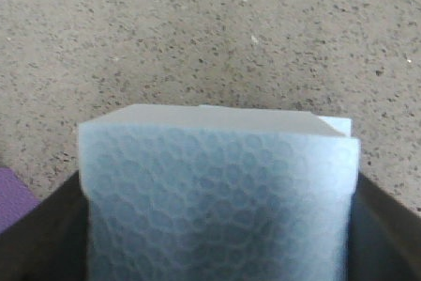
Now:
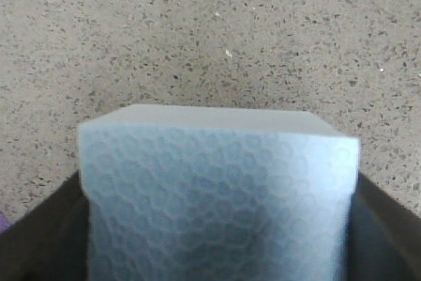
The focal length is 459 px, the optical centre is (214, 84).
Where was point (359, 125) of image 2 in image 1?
[383, 115]
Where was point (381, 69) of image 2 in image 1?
[408, 59]
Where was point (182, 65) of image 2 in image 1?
[207, 49]
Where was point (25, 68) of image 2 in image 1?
[53, 46]
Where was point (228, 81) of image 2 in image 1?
[253, 66]
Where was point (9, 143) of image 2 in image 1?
[36, 119]
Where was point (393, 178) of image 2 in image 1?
[415, 168]
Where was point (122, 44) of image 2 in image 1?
[148, 26]
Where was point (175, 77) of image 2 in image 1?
[200, 61]
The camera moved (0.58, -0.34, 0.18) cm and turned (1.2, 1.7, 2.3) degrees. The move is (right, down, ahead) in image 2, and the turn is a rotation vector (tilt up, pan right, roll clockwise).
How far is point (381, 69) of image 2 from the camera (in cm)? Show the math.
Match in image 1: (408, 59)
Lens distortion: small
Corrected for the turn = (408, 59) rotated by (-1.2, -1.7, -2.3) degrees = (391, 61)
Disparity in x = 391 - 381 = 10 px
Pixels from centre = 391 - 214 = 177 px
Depth = (focal length * move right - pixels from centre * move ahead) / disparity = (459 * 0.58 - 177 * 0.18) / 10 = (266.22 - 31.86) / 10 = 234.36 / 10 = 23.4 cm
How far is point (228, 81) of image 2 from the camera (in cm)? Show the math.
Match in image 1: (253, 66)
Lens distortion: small
Corrected for the turn = (253, 66) rotated by (-1.2, -1.7, -2.3) degrees = (239, 74)
Disparity in x = 239 - 228 = 11 px
Pixels from centre = 239 - 214 = 25 px
Depth = (focal length * move right - pixels from centre * move ahead) / disparity = (459 * 0.58 - 25 * 0.18) / 11 = (266.22 - 4.5) / 11 = 261.72 / 11 = 23.8 cm
